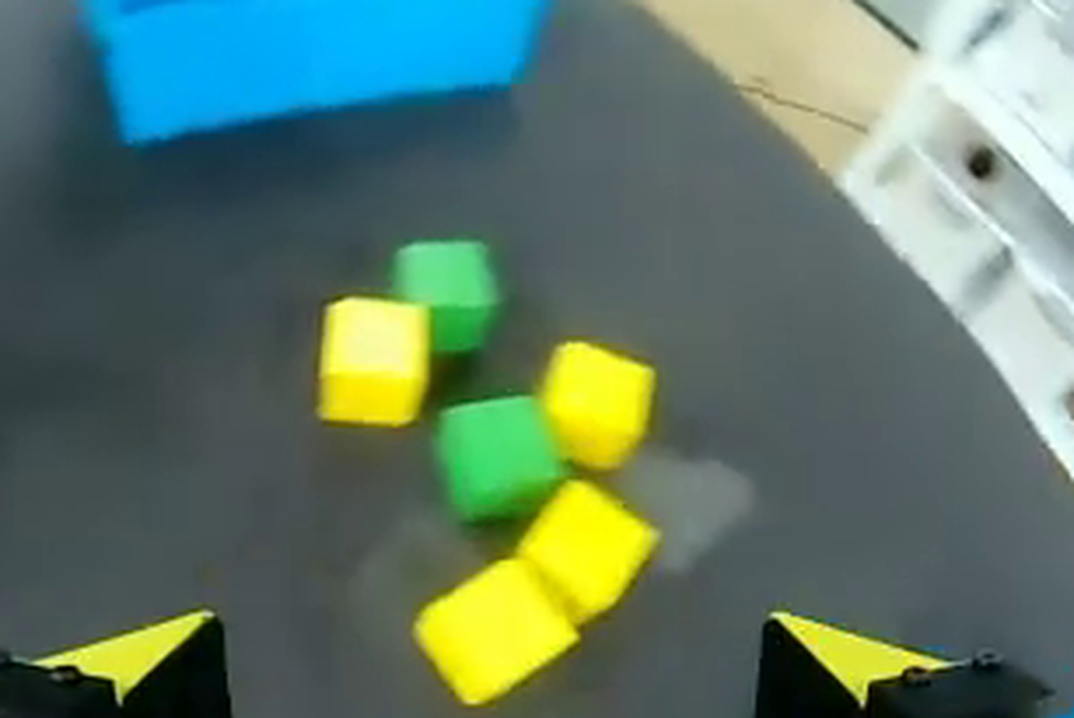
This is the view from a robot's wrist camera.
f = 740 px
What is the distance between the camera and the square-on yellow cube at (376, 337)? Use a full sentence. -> From the viewpoint of this photo, the square-on yellow cube at (376, 337) is 24.2 centimeters away.
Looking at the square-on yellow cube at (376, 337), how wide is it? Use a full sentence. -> A grasp on the square-on yellow cube at (376, 337) requires a jaw opening of about 3.4 centimeters.
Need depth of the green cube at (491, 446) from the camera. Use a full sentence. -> From the viewpoint of this photo, the green cube at (491, 446) is 23.1 centimeters away.
